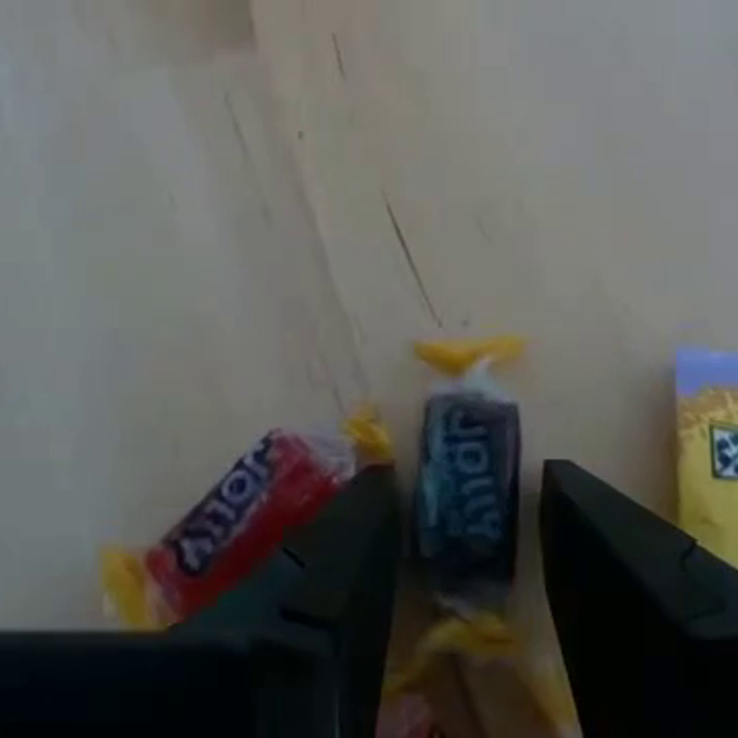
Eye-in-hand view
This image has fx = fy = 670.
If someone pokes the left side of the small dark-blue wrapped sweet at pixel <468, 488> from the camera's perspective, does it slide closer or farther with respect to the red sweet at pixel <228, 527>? farther
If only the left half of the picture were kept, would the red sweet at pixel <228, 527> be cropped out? no
